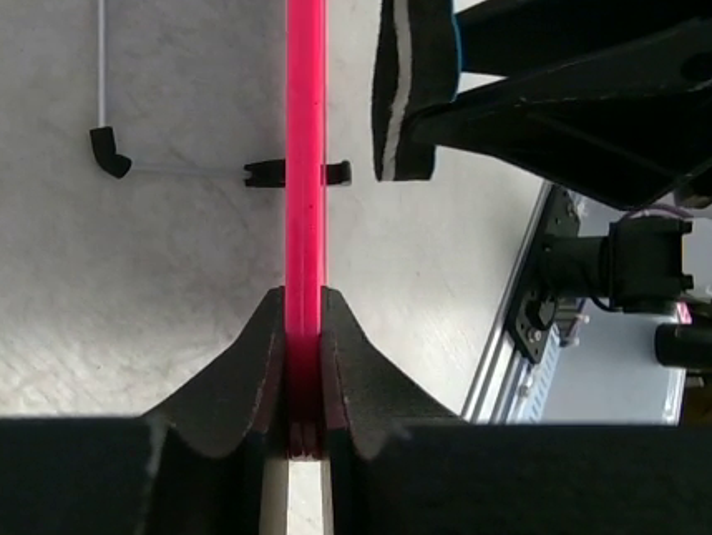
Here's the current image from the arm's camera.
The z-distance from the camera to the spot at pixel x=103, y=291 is 30.1 centimetres.
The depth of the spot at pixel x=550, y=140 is 20.2 centimetres.
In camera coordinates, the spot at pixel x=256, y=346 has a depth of 10.7 centimetres.
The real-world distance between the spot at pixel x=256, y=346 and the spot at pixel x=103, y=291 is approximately 22.0 centimetres.
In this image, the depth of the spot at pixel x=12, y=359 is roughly 26.7 centimetres.
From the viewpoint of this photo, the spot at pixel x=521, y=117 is 19.1 centimetres away.
